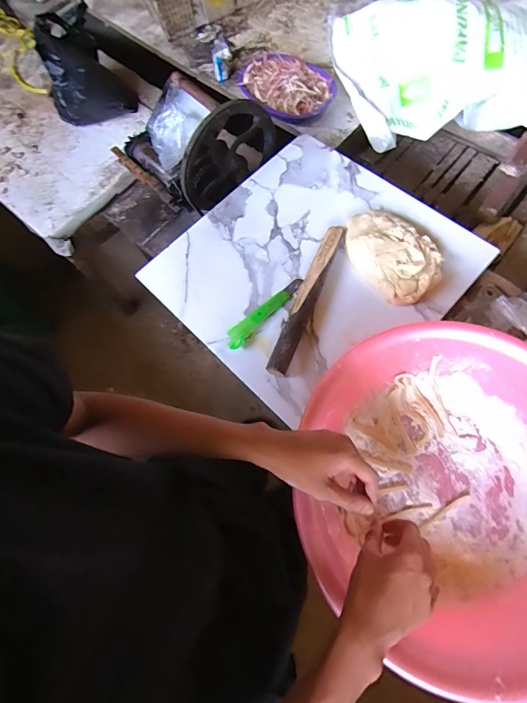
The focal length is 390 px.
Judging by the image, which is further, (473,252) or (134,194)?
(134,194)

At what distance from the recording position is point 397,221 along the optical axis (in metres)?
0.68

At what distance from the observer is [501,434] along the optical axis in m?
0.59

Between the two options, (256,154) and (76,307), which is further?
(76,307)

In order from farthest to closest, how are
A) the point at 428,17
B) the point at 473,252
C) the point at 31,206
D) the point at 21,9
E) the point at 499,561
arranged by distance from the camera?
the point at 21,9, the point at 31,206, the point at 428,17, the point at 473,252, the point at 499,561

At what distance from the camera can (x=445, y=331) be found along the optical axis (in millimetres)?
542

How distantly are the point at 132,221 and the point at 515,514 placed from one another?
1.06 meters

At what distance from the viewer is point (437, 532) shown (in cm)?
56.9

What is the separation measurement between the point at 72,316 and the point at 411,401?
1.54m

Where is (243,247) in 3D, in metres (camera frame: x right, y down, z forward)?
(-0.037, -0.207, 0.746)

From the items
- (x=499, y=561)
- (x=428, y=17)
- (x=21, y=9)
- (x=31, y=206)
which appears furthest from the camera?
(x=21, y=9)

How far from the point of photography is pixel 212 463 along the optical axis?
525 millimetres

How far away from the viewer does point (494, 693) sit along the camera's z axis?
42.9cm

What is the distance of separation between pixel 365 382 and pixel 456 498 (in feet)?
0.70

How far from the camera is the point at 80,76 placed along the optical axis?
105.0 centimetres

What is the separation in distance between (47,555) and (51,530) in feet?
0.06

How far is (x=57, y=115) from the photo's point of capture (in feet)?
3.97

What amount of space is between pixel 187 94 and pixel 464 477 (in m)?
0.89

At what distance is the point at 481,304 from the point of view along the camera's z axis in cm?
65.4

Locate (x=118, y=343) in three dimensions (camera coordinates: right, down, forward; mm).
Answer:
(-593, -43, 1643)

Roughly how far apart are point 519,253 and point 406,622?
0.91 meters

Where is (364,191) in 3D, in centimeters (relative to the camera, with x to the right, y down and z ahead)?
(20.6, -32.6, 74.9)

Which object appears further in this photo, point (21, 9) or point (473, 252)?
point (21, 9)
